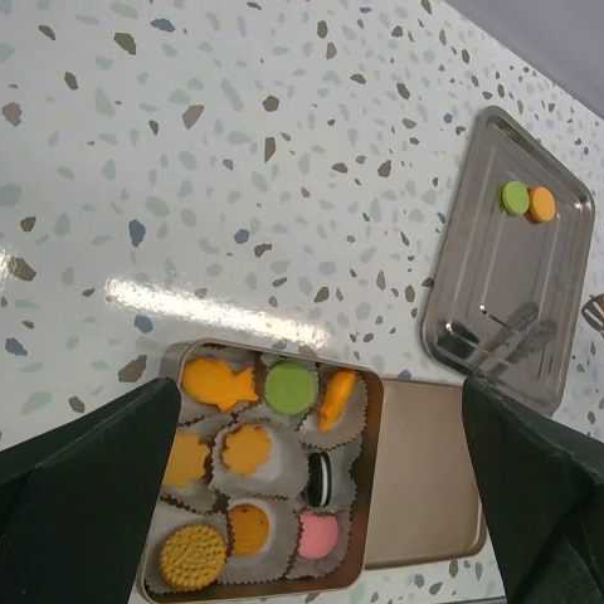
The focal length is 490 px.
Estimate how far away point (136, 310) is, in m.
0.384
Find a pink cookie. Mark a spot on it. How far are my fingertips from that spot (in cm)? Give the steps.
Where the fingertips would meet: at (318, 387), depth ~ 14.8 cm
Pink cookie: at (318, 529), depth ~ 42.7 cm
Ahead = object depth - fingertip depth = 42.7 - 14.8 = 27.9 cm
Right of the fingertips ~ -1.5 cm
Down from the fingertips ~ 17.1 cm
Straight-line distance = sqrt(ahead**2 + right**2 + down**2) = sqrt(27.9**2 + (-1.5)**2 + 17.1**2) = 32.8 cm
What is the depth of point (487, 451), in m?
0.123
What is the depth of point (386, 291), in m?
0.519
